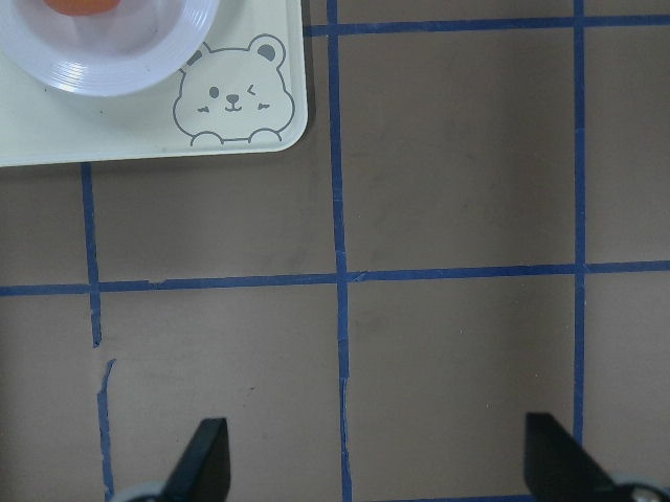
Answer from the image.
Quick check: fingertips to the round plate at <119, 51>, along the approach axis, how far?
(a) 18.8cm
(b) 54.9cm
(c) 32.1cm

(c) 32.1cm

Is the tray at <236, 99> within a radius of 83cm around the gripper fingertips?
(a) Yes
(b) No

(a) Yes

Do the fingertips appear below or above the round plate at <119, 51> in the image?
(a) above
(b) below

(b) below

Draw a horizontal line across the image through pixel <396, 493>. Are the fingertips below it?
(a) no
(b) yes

(a) no

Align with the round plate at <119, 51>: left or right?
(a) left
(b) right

(a) left

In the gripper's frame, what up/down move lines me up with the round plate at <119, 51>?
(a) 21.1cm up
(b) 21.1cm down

(a) 21.1cm up

